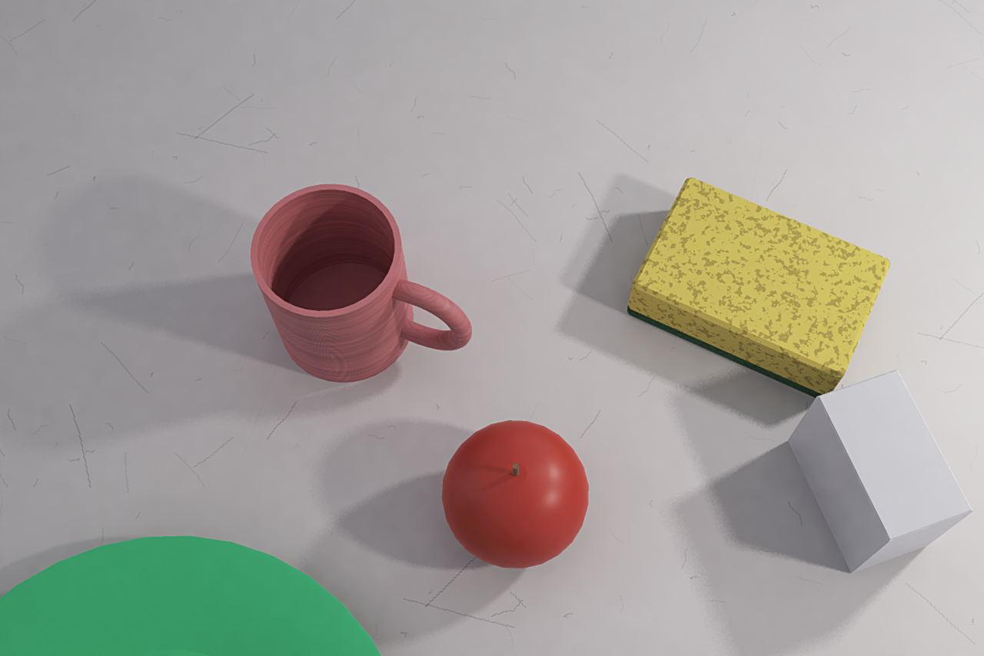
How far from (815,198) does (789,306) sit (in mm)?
92

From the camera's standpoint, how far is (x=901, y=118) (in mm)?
657

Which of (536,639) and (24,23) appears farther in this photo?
(24,23)

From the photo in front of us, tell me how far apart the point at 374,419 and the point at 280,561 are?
0.284 feet

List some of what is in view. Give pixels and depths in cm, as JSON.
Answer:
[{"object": "mug", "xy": [339, 270], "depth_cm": 61.7}, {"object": "box", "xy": [876, 471], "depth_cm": 50.9}]

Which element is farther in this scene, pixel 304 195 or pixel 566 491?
pixel 304 195

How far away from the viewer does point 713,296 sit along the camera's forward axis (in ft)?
1.886

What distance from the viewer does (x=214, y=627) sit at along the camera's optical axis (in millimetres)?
537

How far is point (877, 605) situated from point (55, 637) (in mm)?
376

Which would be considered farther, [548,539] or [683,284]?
[683,284]

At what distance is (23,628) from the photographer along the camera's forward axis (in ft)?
1.745

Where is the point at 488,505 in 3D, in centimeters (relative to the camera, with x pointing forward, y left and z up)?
(50.8, 0.1, -7.6)

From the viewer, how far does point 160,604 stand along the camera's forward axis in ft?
1.768

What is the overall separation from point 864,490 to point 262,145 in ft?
1.200

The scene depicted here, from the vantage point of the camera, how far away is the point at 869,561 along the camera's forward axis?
0.532m

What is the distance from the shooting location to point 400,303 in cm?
56.1

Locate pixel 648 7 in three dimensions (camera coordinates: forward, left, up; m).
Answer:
(0.691, -0.092, 0.188)

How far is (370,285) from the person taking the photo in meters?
0.613
